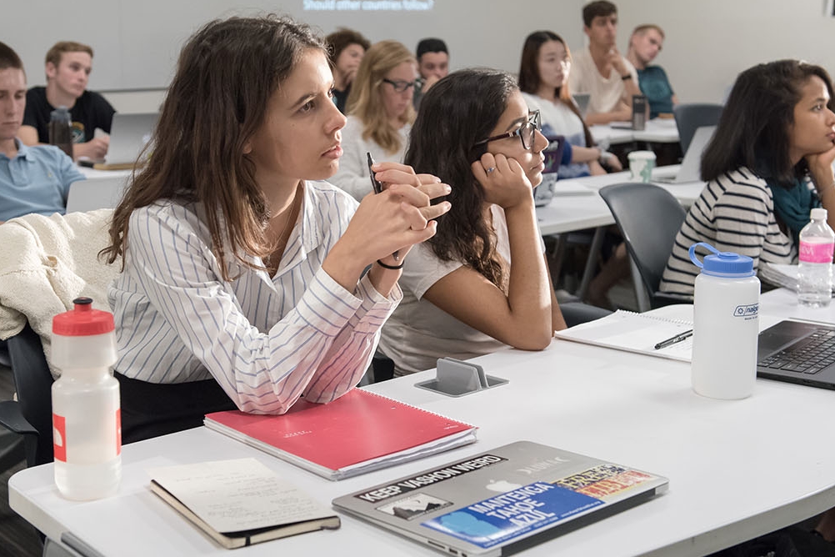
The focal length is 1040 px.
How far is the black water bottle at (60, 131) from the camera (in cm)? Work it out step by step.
Edges: (66, 107), (66, 154)
Real size: about 21.0 cm
Apparent size = 154 - 107 = 47 px
Distance = focal length * real size / apparent size = 1040 * 21.0 / 47 = 464.7 cm
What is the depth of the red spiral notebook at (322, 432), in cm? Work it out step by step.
Edges: (203, 420), (475, 439)
Real size: about 37.1 cm
Apparent size = sqrt((475 - 203)^2 + (439 - 420)^2) = 273 px
Distance = focal length * real size / apparent size = 1040 * 37.1 / 273 = 141.3 cm
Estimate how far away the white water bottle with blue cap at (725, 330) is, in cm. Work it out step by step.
Edges: (725, 252), (727, 400)
Real size: about 22.0 cm
Apparent size = sqrt((727 - 725)^2 + (400 - 252)^2) = 148 px
Distance = focal length * real size / apparent size = 1040 * 22.0 / 148 = 154.6 cm
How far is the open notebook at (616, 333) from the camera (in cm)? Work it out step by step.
Edges: (555, 334), (692, 334)
Real size: about 26.0 cm
Apparent size = 692 - 555 = 137 px
Distance = focal length * real size / apparent size = 1040 * 26.0 / 137 = 197.4 cm
